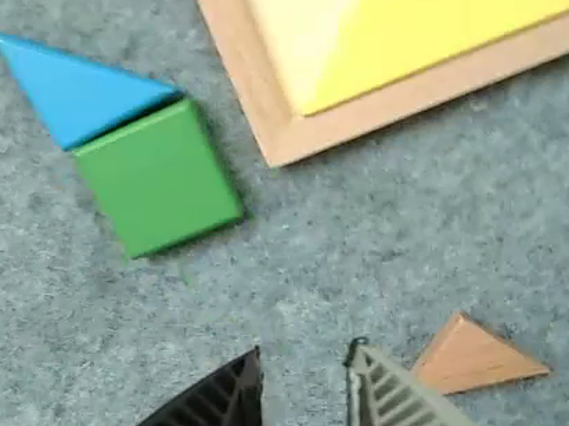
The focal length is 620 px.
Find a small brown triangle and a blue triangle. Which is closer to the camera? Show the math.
Small brown triangle: at (474, 356), depth ≈ 18.6 cm
Blue triangle: at (79, 85), depth ≈ 15.9 cm
Compare the depths: 15.9 < 18.6
Closer to the camera: blue triangle
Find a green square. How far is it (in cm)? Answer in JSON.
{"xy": [158, 174], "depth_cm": 16.7}
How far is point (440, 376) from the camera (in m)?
0.188
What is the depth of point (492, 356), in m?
0.186
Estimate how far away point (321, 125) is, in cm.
16.2
